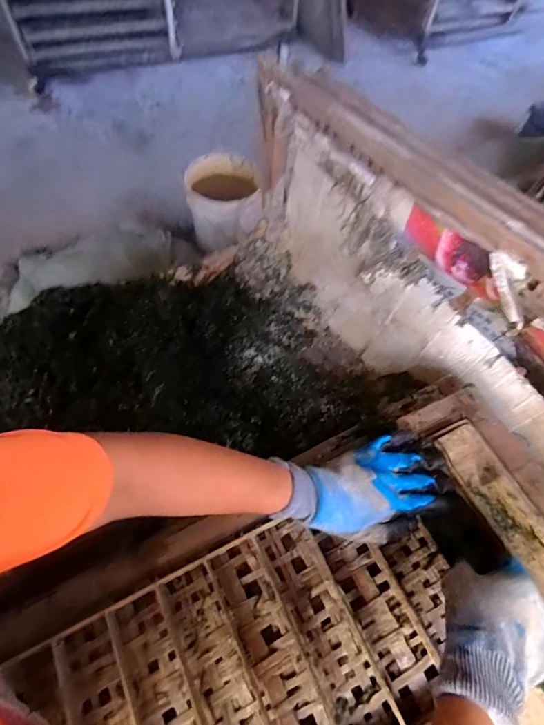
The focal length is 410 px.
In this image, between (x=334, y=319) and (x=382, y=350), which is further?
(x=334, y=319)

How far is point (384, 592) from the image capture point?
45.4cm

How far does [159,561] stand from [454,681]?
1.029 feet

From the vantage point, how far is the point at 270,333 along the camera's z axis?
0.790 m

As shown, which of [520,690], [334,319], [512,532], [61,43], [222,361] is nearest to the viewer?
[520,690]

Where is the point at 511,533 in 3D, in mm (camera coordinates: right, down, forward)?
(257, 184, 438)

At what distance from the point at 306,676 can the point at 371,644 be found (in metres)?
0.076

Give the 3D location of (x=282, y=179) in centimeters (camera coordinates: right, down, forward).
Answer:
(2.0, -35.8, 80.0)

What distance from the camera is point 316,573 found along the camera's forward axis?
46.7cm

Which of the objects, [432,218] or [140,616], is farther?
[432,218]

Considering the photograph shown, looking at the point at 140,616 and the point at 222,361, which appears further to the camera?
the point at 222,361

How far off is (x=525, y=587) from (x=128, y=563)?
40.7 centimetres

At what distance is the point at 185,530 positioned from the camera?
1.576 feet

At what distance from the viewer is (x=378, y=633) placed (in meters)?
0.441

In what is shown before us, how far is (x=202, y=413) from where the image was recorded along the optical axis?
65.0cm

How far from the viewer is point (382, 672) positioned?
42.4 cm

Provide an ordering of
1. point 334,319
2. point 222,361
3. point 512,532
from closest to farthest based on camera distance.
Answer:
1. point 512,532
2. point 222,361
3. point 334,319

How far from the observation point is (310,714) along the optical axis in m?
0.417

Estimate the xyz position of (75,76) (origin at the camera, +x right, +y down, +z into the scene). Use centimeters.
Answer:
(-105.7, -154.1, 219.3)

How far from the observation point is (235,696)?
0.426 m

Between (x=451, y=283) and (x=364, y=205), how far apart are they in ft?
0.626

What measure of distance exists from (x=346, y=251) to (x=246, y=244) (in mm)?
254

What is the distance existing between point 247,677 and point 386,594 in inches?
6.76
